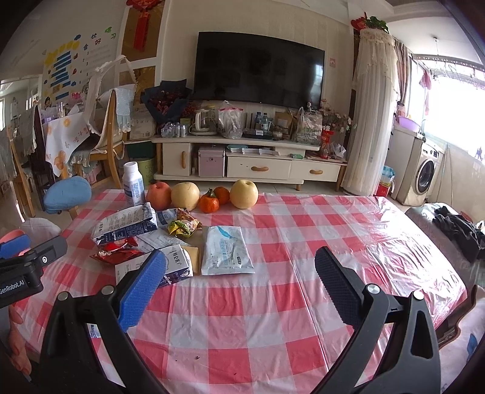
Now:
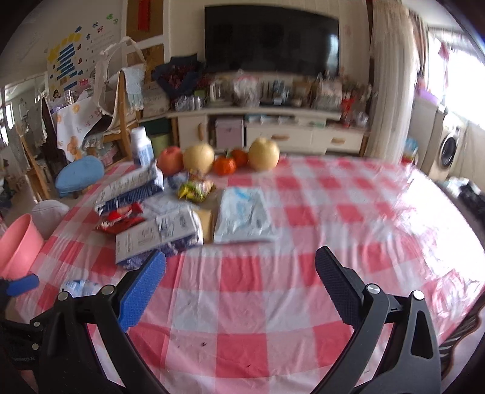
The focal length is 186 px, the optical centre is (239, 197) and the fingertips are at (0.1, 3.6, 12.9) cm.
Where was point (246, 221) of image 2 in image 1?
[228, 257]
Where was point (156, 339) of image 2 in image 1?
[157, 355]
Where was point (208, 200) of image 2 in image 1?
[194, 235]
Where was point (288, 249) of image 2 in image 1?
[264, 281]
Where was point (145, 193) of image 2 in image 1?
[141, 229]
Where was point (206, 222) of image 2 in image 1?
[194, 257]
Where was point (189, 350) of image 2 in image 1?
[186, 363]
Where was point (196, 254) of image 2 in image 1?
[186, 285]
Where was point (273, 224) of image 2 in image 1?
[251, 259]
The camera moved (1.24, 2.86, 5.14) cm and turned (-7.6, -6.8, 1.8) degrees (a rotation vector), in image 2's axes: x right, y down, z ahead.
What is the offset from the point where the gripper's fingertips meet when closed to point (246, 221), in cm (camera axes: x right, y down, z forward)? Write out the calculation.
Match in image 1: (228, 257)
Lens distortion: too large to triangulate
Estimated depth: about 30.2 cm
Right of the camera: about 1.0 cm
Down from the camera: about 3.8 cm
From the fingertips = (right, down, depth) - fingertips = (1.0, 3.8, 30.2) - (0.1, 3.6, 12.9) = (0.9, 0.2, 17.3) cm
Would closing now pinch that exact spot? no
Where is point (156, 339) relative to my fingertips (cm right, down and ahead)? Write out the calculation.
Match in image 1: (157, 355)
Lens distortion: too large to triangulate
Estimated depth: about 15.3 cm
Right of the camera: about -9.7 cm
Down from the camera: about 16.6 cm
From the fingertips = (right, down, depth) - fingertips = (-9.7, 16.6, 15.3) - (0.1, 3.6, 12.9) = (-9.8, 13.0, 2.4) cm
Would closing now pinch that exact spot? no
